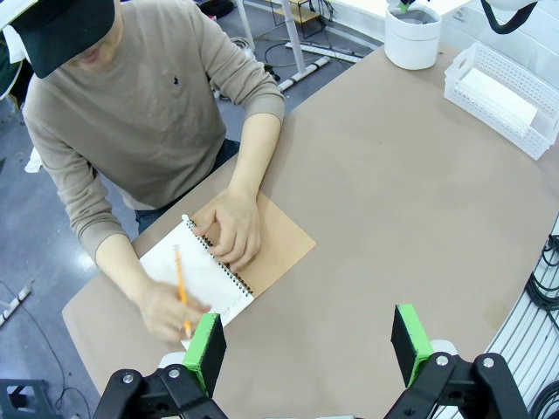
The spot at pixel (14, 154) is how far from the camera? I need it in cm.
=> 236.2 cm
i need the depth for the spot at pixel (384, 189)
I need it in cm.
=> 55.3 cm
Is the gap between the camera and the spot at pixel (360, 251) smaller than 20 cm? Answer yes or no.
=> No
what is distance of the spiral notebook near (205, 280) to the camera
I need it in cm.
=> 52.5 cm
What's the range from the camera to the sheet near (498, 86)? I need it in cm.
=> 62.5 cm
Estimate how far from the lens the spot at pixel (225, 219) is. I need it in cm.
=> 50.0 cm
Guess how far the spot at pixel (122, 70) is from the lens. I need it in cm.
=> 48.1 cm
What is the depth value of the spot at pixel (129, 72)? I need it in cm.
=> 49.4 cm
